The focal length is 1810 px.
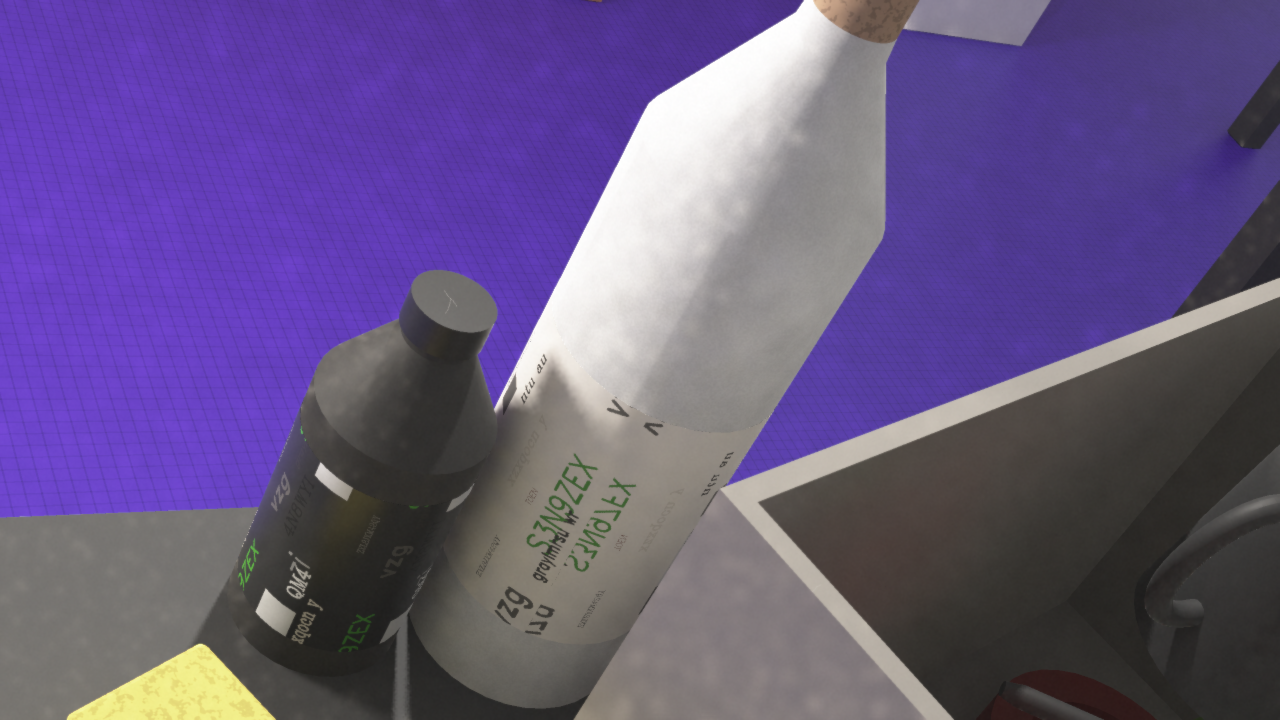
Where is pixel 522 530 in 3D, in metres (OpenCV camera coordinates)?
(-0.042, 0.061, 0.643)

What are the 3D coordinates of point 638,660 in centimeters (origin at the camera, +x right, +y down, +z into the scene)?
(0.0, 8.6, 51.7)

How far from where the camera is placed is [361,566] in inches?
24.69

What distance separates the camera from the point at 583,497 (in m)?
0.625

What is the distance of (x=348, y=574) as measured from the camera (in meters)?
0.629

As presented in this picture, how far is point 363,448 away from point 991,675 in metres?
0.351

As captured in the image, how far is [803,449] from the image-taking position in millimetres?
1954

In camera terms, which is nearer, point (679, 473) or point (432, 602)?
point (679, 473)

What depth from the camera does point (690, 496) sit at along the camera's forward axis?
630mm

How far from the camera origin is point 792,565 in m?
0.470

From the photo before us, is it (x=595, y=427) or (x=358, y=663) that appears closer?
(x=595, y=427)

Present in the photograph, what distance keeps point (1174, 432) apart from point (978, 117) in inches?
80.71

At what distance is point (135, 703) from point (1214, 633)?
0.380 m

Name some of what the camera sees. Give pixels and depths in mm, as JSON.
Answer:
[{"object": "bottle", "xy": [369, 483], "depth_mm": 603}]

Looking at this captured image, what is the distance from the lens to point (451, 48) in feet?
7.436

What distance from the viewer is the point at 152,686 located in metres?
0.582

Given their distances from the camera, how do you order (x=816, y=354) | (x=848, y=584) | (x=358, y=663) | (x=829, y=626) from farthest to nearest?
(x=816, y=354) > (x=358, y=663) > (x=848, y=584) > (x=829, y=626)

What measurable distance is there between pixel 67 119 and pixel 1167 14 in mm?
2283
